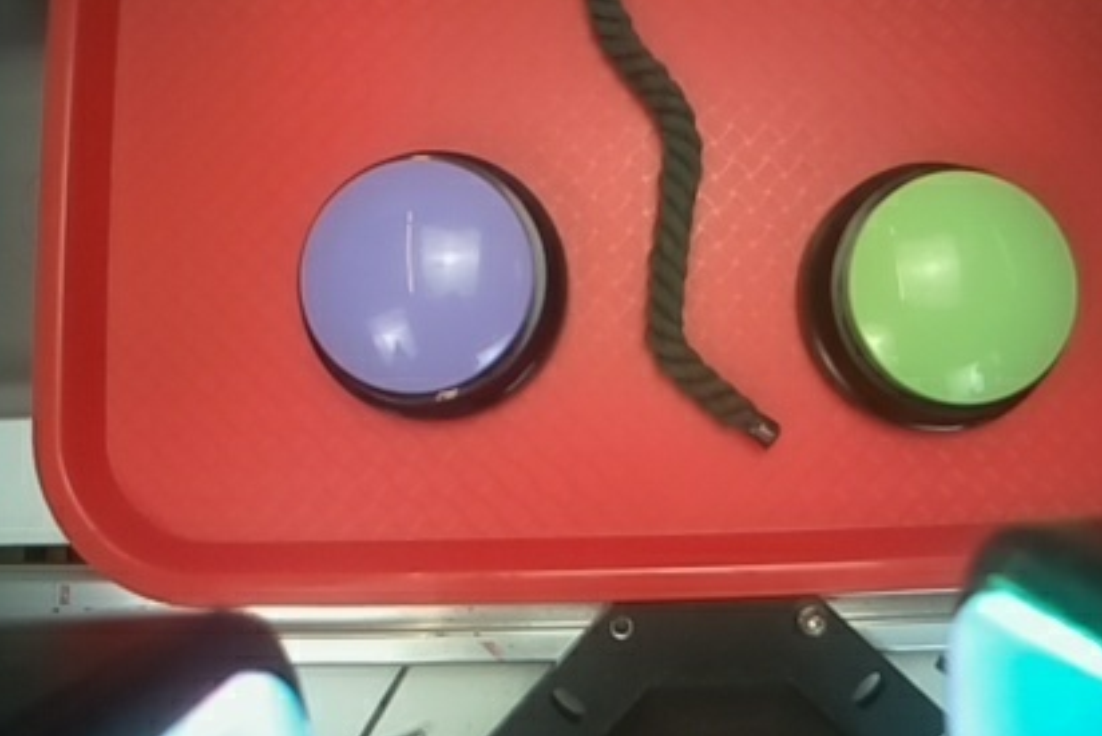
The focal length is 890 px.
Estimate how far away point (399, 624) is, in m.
0.29
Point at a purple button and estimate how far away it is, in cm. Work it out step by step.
Location: (421, 279)
Opposite edges: (300, 262), (558, 305)
Apparent size = sqrt((558 - 300)^2 + (305 - 262)^2) = 262 px
Actual size: about 8.1 cm
Depth = focal length * actual size / apparent size = 890 * 8.1 / 262 = 27.5 cm
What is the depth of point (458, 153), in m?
0.28
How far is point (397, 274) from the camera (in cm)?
26.5
